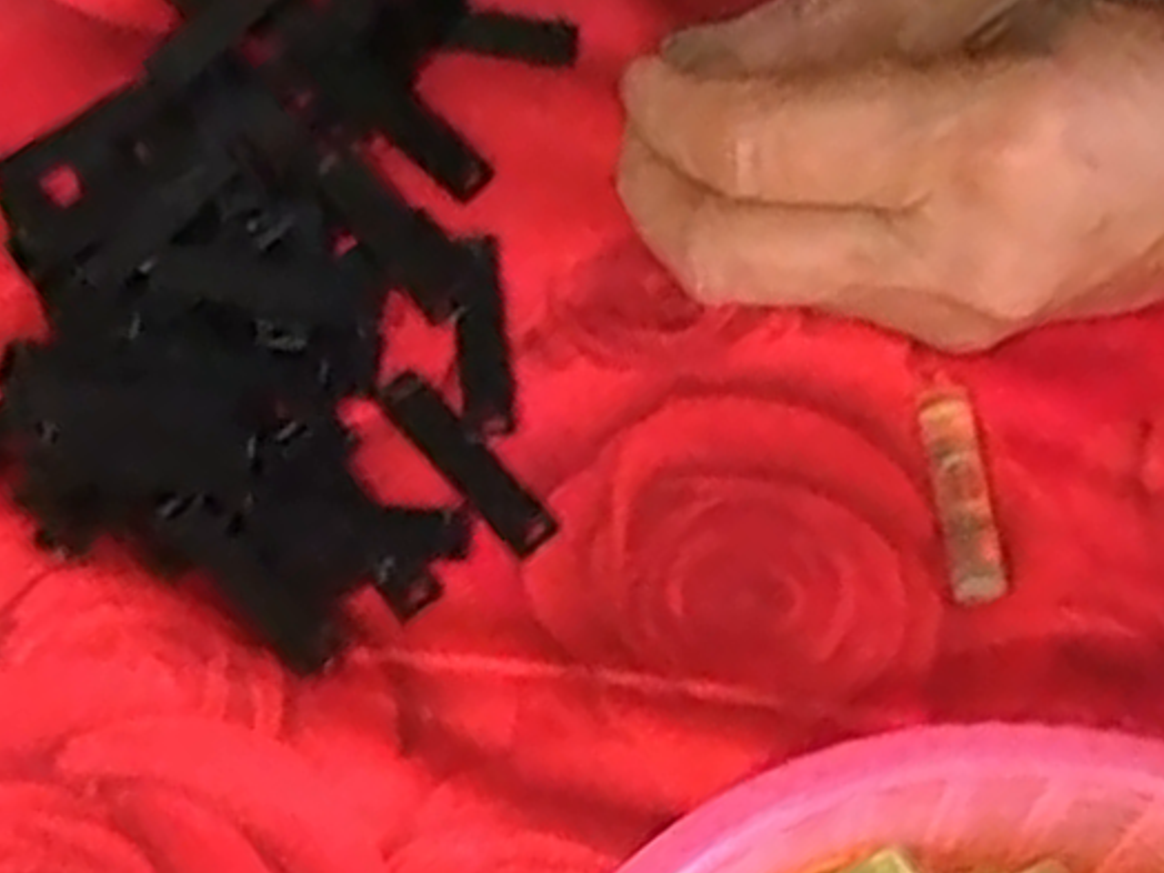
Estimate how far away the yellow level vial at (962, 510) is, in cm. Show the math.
Edge pixels: (939, 387), (983, 605)
Actual size ≈ 4.2 cm
Apparent size = sqrt((983 - 939)^2 + (605 - 387)^2) = 222 px
Focal length ≈ 1690 px
Distance from the camera = focal length * actual size / apparent size = 1690 * 4.2 / 222 = 32.0 cm
